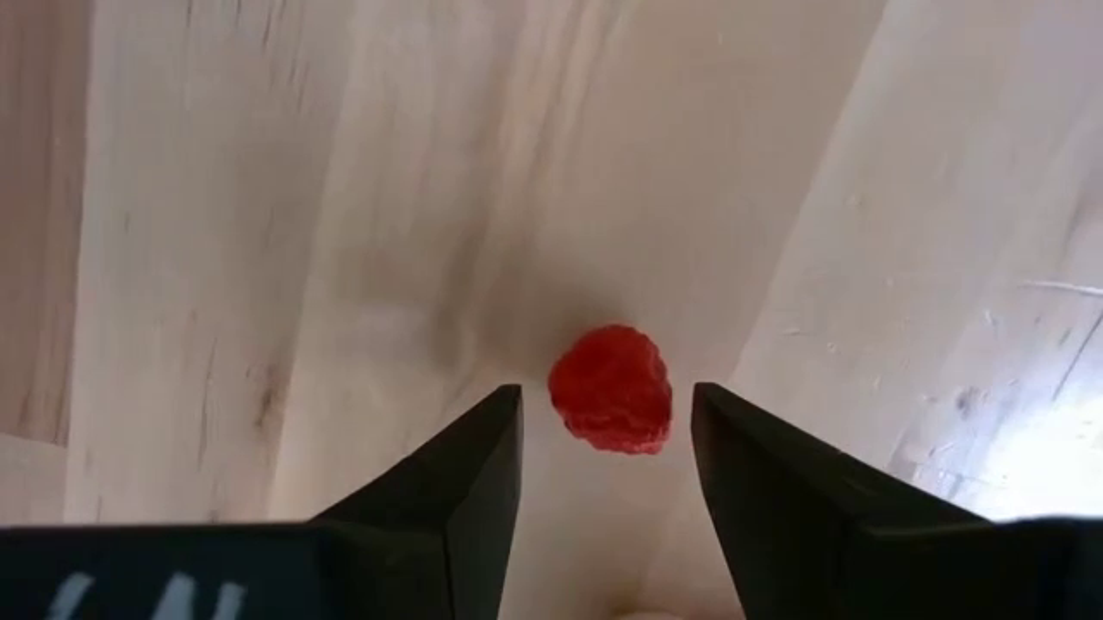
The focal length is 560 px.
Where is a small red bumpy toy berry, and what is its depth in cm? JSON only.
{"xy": [607, 379], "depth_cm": 10.9}
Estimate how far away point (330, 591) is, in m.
0.036
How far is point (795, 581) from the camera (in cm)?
6.9
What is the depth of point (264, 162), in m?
0.107
